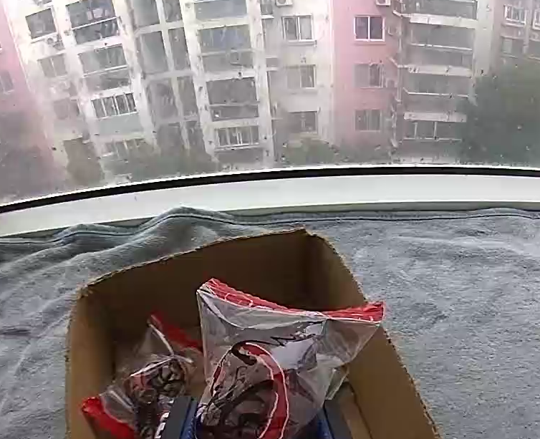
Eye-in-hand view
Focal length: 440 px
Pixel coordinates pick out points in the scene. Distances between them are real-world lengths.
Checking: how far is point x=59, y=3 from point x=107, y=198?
20.6cm
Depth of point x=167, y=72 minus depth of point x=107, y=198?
-6.2cm
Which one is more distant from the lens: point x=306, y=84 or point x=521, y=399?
Point x=306, y=84
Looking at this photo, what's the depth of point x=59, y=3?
32.3cm
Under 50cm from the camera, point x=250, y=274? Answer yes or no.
Yes
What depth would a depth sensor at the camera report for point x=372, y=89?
38.6cm
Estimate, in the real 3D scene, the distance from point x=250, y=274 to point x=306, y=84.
18.5cm
